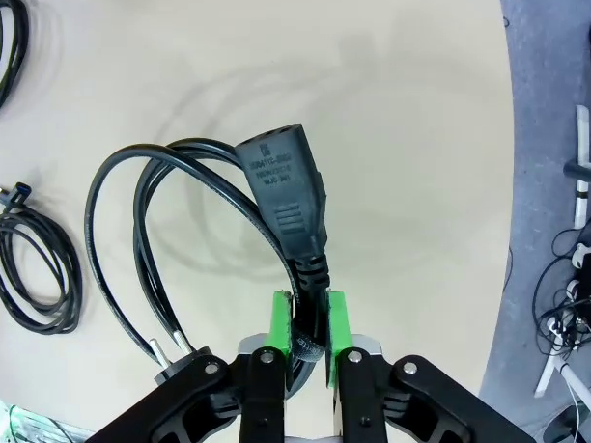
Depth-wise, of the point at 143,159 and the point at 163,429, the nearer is the point at 163,429.
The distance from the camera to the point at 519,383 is 51.2 inches.
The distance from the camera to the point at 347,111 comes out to 9.5 inches.
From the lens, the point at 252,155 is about 4.3 inches away.
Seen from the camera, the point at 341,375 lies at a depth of 3.6 inches.
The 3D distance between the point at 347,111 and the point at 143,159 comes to 6.4 inches.
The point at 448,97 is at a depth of 9.2 inches.
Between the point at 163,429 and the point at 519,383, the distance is 70.8 inches.
